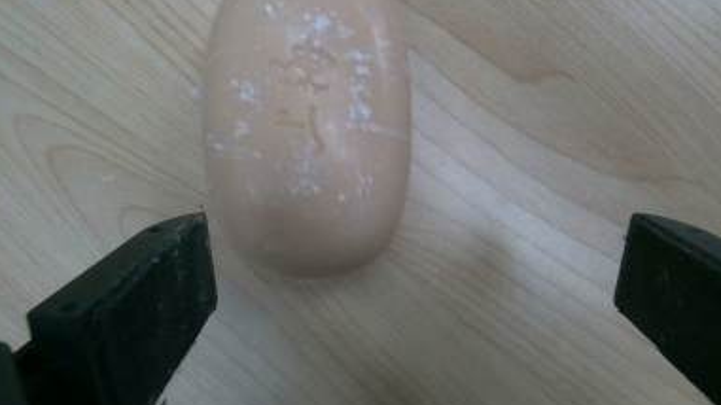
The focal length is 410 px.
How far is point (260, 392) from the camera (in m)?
0.127
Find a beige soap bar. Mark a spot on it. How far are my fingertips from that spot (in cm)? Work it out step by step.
Where the fingertips would meet: at (414, 228), depth ≈ 11.2 cm
Beige soap bar: at (307, 78), depth ≈ 10.6 cm
Forward = object depth - fingertip depth = 10.6 - 11.2 = -0.6 cm
Right of the fingertips ≈ -2.8 cm
Down from the fingertips ≈ -3.9 cm
Distance = √(forward² + right² + down²) = √((-0.6)² + (-2.8)² + (-3.9)²) = 4.8 cm
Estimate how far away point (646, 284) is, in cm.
8.3
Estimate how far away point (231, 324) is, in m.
0.128
